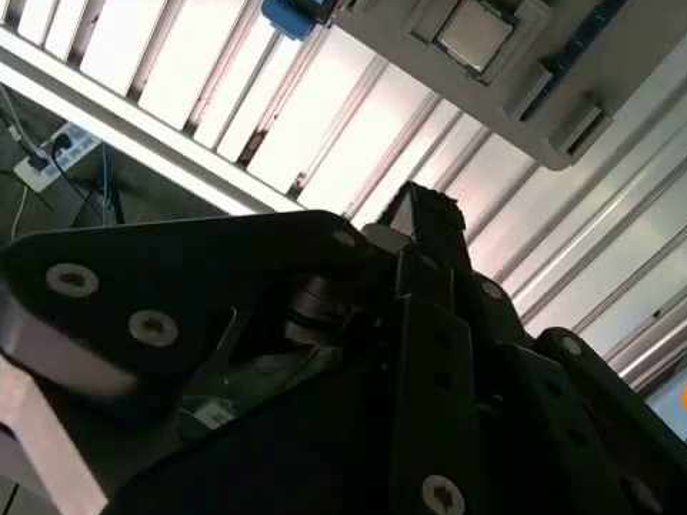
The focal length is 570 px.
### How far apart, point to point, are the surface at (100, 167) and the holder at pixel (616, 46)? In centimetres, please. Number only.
126

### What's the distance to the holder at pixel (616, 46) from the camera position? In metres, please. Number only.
0.31

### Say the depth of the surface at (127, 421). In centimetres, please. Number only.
7

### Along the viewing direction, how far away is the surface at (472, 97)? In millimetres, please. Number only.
339

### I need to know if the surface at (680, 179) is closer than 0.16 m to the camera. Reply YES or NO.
NO.

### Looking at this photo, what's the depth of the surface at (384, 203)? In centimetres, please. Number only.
39

